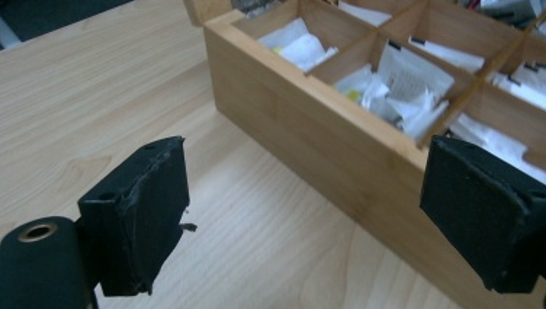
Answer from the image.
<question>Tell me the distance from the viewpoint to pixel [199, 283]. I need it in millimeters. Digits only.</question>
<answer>174</answer>
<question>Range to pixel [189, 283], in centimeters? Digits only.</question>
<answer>17.4</answer>
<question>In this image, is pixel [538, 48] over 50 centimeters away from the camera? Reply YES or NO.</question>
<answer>NO.</answer>
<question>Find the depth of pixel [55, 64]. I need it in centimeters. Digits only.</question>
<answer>28.9</answer>
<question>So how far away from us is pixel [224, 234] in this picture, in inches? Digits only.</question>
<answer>7.6</answer>
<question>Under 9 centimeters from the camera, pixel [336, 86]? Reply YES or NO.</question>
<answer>NO.</answer>
